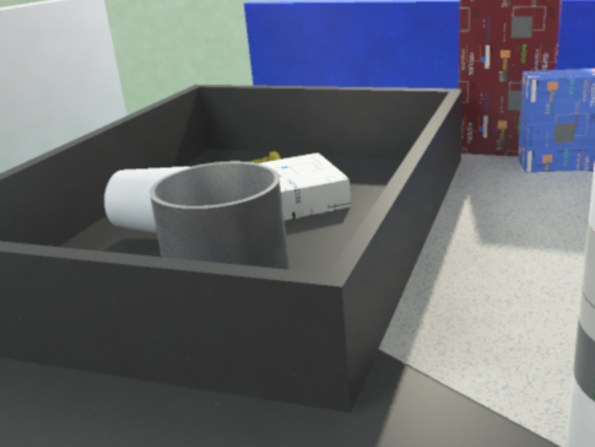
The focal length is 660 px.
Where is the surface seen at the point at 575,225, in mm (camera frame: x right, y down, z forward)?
(225, 2, 512)

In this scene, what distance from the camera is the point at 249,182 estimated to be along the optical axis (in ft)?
1.472

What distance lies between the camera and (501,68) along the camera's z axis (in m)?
0.639

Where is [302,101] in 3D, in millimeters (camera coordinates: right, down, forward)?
(6, -130, 701)

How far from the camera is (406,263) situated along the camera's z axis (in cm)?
44.6

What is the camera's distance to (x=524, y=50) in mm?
624

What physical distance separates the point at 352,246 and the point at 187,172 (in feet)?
0.483

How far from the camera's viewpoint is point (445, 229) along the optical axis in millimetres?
527

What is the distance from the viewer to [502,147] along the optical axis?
26.43 inches

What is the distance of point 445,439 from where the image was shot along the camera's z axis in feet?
1.034

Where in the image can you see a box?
[310, 186]

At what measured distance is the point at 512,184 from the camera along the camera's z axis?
1.972 ft
